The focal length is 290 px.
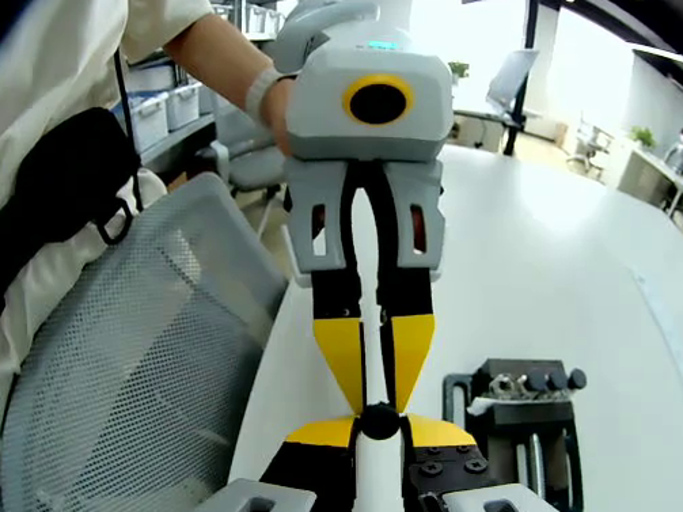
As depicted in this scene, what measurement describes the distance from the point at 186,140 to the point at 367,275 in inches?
71.92

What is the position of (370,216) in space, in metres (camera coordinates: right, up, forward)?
(0.043, 0.061, 0.439)

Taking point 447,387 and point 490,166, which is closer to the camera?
point 447,387

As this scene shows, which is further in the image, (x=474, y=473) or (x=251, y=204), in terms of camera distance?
(x=251, y=204)

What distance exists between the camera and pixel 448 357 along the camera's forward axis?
25.5 centimetres

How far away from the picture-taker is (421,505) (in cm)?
4.6

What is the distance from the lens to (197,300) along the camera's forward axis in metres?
0.26

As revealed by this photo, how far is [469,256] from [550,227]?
21.9cm

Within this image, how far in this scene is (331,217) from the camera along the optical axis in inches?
5.41

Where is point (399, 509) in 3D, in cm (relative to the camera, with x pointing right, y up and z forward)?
(3.9, -19.2, 15.3)

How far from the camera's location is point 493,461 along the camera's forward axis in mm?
154

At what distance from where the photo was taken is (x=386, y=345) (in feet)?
0.41

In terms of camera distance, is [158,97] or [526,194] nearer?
[526,194]

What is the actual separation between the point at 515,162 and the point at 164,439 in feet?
2.93

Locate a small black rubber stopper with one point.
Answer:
[379,418]

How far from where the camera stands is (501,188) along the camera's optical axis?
0.53m

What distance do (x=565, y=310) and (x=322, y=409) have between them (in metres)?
0.32

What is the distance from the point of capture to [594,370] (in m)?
0.21
